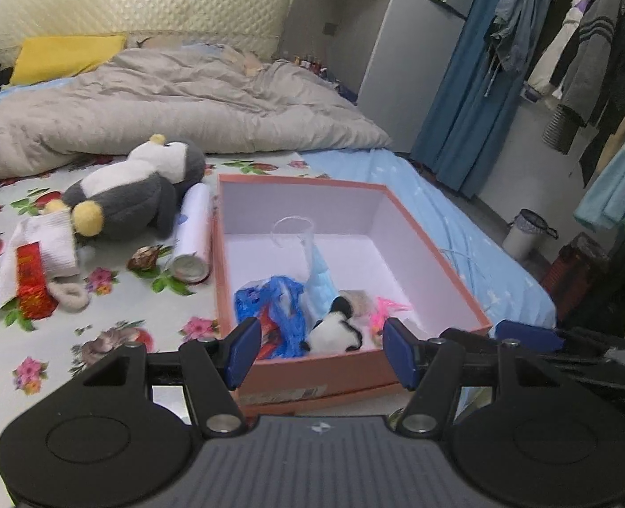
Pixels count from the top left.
Input: Give me the depth of the blue face mask near (x=322, y=275). I need it in cm.
Output: 45.3
Input: Give me the depth of the blue plastic bag near (x=275, y=311). I need it in cm.
Output: 39.2
Input: Give me the depth of the grey penguin plush near (x=133, y=191). I need it in cm.
Output: 43.5
Input: Give me the depth of the point at (x=262, y=211). I need it in cm.
Output: 56.5
Input: Give me the depth of the pink feathery toy near (x=386, y=308). I need it in cm.
Output: 51.1
